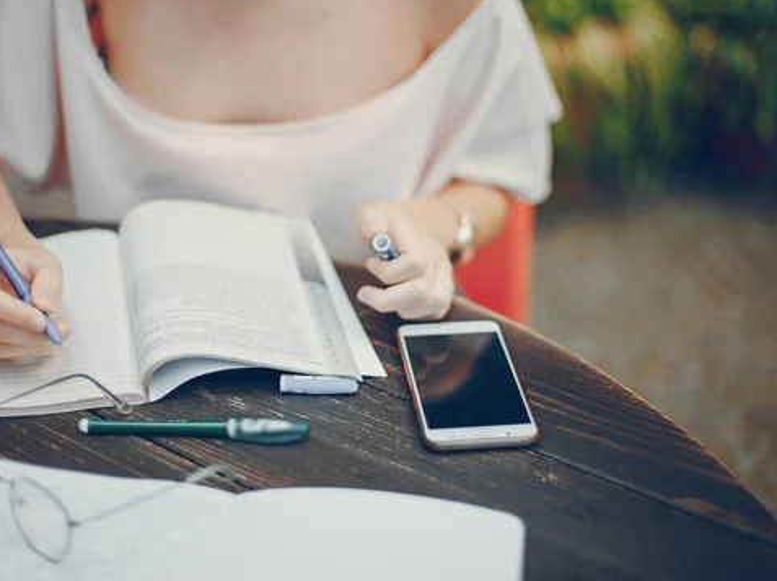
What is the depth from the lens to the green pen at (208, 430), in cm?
73.5
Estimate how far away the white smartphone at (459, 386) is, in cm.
81.1
